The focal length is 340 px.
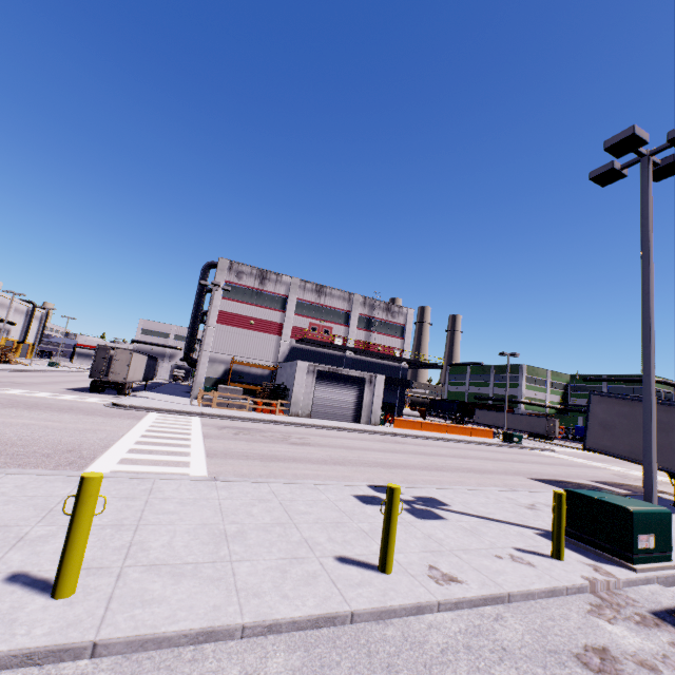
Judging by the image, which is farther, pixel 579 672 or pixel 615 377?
pixel 615 377

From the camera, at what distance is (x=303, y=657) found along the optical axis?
10.9ft

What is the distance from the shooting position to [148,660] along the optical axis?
9.94 feet

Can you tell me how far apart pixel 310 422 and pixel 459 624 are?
896 inches

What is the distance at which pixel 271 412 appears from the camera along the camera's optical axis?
94.6 ft

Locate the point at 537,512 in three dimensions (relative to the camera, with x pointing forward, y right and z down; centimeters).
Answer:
(941, 557, 486)

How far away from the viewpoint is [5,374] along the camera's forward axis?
33.6 metres

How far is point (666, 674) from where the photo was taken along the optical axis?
150 inches

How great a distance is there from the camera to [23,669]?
2781mm

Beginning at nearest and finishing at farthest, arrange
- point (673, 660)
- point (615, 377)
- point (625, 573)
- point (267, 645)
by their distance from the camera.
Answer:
point (267, 645), point (673, 660), point (625, 573), point (615, 377)

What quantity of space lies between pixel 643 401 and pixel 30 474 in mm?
13440

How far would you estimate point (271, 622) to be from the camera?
3570 mm

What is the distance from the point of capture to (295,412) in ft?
96.1

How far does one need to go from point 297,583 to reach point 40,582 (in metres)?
2.82

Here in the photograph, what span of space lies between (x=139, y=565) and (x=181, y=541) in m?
0.79

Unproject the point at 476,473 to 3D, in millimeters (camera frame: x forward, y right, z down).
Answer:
(15828, 6504, 6356)

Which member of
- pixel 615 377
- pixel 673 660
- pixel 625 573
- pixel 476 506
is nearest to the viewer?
pixel 673 660

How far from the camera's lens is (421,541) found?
6.20 meters

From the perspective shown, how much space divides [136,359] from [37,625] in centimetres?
3142

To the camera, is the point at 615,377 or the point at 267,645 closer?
the point at 267,645

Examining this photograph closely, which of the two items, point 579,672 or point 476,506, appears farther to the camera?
point 476,506

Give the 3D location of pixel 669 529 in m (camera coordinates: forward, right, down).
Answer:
(6.82, 6.70, 3.89)

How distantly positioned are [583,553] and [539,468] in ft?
52.1
